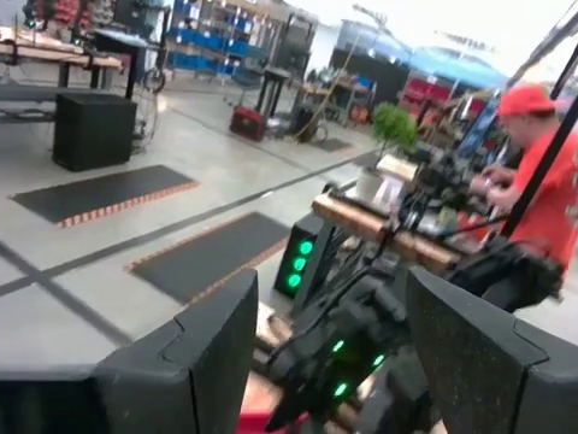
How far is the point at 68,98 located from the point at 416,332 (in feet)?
11.747

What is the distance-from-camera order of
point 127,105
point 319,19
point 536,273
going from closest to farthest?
point 536,273
point 127,105
point 319,19

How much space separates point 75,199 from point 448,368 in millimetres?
3207

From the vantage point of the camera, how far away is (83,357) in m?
1.707

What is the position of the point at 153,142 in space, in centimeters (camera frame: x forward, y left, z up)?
(440.4, 151.0, 82.8)

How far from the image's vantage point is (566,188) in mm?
1380

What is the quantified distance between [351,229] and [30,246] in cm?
184.8

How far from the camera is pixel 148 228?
281.0 cm

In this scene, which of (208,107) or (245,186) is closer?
(245,186)

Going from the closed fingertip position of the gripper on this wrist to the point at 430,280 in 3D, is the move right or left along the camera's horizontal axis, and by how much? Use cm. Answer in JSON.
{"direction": "right", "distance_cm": 2.1}

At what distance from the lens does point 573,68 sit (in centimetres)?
188.7

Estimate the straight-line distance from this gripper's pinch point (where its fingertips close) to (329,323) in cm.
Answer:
34.0

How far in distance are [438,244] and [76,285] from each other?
1.845m

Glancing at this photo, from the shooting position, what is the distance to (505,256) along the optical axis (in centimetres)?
51.2

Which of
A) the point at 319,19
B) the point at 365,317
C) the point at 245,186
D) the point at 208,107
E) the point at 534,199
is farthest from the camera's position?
the point at 208,107

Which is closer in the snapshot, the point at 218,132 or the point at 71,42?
the point at 71,42

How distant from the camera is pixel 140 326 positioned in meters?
1.955

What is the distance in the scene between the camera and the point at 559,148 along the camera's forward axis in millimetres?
1325

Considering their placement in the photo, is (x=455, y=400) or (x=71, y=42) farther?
(x=71, y=42)

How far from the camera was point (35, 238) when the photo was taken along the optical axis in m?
2.353

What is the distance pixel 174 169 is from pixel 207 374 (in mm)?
4041

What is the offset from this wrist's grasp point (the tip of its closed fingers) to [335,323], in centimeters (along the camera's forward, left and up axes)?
(32.0, -3.8, -9.8)

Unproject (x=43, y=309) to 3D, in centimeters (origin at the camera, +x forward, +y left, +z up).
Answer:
(188.2, 117.1, -44.1)

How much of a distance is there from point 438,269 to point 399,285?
1141 millimetres

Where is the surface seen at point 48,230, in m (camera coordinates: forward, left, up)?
(2.453, 1.492, -0.087)

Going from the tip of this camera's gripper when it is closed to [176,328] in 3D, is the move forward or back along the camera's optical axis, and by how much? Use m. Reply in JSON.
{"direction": "back", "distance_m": 0.039}

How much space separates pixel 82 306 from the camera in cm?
196.4
